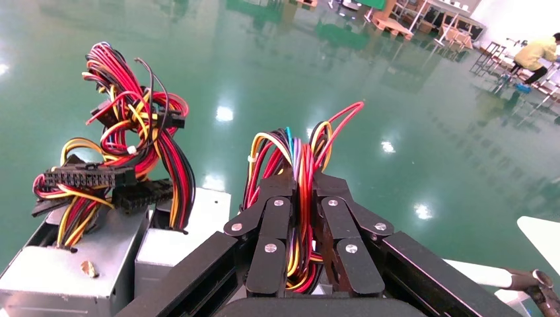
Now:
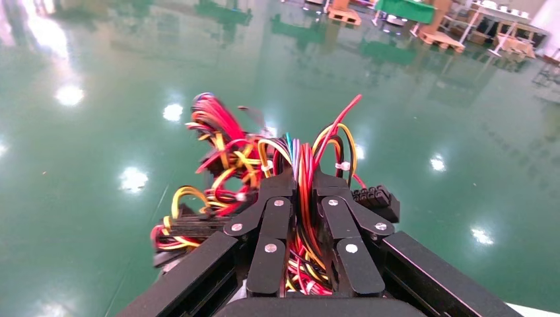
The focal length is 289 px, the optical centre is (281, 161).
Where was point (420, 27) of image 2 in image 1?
[373, 12]
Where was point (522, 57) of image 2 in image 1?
[462, 47]
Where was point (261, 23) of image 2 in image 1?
out of view
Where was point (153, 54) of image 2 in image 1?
[93, 24]
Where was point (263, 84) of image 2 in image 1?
[217, 63]
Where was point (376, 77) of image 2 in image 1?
[332, 60]
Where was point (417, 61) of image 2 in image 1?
[370, 46]
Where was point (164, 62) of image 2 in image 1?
[106, 34]
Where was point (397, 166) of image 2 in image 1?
[347, 147]
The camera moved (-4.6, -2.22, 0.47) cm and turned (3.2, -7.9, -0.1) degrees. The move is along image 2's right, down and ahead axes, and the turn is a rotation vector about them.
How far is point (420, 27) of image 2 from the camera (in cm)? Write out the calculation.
Same point in image 1: (373, 12)
Lens distortion: small
With the camera's turn undone = (373, 12) rotated by (-3.2, 7.9, 0.1) degrees = (416, 25)
Disparity in x = 416 - 420 = -4 px, too small to triangulate
Estimated depth ~ 459.7 cm
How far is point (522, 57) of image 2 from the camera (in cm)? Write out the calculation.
Same point in image 1: (462, 47)
Lens distortion: small
With the camera's turn undone = (462, 47) rotated by (-3.2, 7.9, 0.1) degrees = (518, 55)
Disparity in x = 518 - 522 = -4 px, too small to triangulate
Estimated depth ~ 500.9 cm
